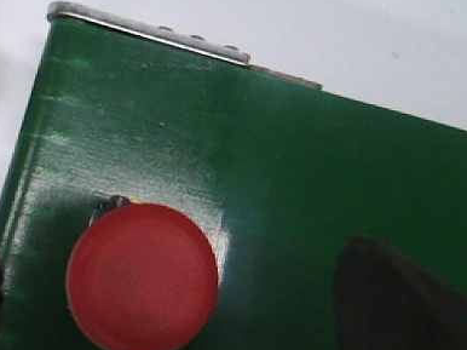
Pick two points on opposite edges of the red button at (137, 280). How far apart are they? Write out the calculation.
Real size ~ 4.1 cm
Edges: (67, 280), (217, 280)
Size in pixels = 217 - 67 = 150 px
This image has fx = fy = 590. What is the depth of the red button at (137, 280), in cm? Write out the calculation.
Distance = focal length * real size / size in pixels = 590 * 4.1 / 150 = 16.1 cm
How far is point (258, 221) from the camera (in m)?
0.23
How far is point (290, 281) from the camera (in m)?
0.23
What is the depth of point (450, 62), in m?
0.33
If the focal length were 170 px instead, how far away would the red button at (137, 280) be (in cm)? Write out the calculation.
Distance = focal length * real size / size in pixels = 170 * 4.1 / 150 = 4.6 cm
